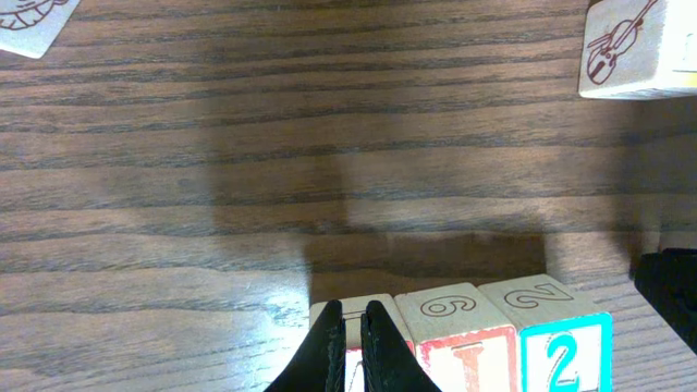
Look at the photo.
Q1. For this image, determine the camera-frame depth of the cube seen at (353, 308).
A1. 12.0 centimetres.

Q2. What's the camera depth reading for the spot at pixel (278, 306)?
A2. 12.3 centimetres.

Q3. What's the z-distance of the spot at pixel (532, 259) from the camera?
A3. 13.1 centimetres.

